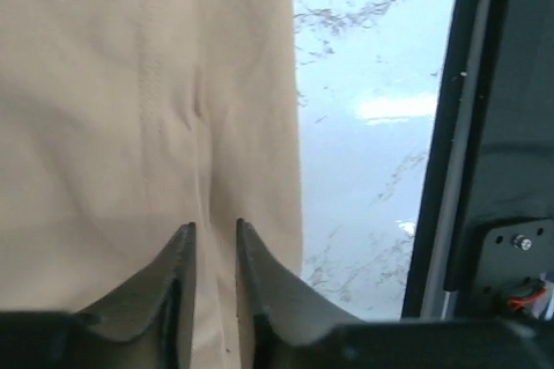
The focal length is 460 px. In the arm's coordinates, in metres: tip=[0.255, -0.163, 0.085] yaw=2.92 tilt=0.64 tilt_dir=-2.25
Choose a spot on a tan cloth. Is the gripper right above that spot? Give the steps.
Tan cloth: pixel (69, 82)
Spot straight below the gripper: (169, 173)
Error right in the image ≈ -0.040 m
Error up in the image ≈ 0.043 m
Image right, in the arm's axes = (cos(yaw), sin(yaw)) = (cos(2.92), sin(2.92)) = (-0.976, 0.220)
Image up, in the arm's axes = (-sin(yaw), cos(yaw)) = (-0.220, -0.976)
Move = error right * image right + error up * image up = -0.040 * (-0.976, 0.220) + 0.043 * (-0.220, -0.976) = (0.030, -0.051) m
Goal = tip + move = (0.255, -0.163) + (0.030, -0.051) = (0.285, -0.214) m
Distance to move = sqrt(0.030^2 + (-0.051)^2) = 0.059 m
Lined up (within 0.02 m)? 0.059 >= 0.02, so no
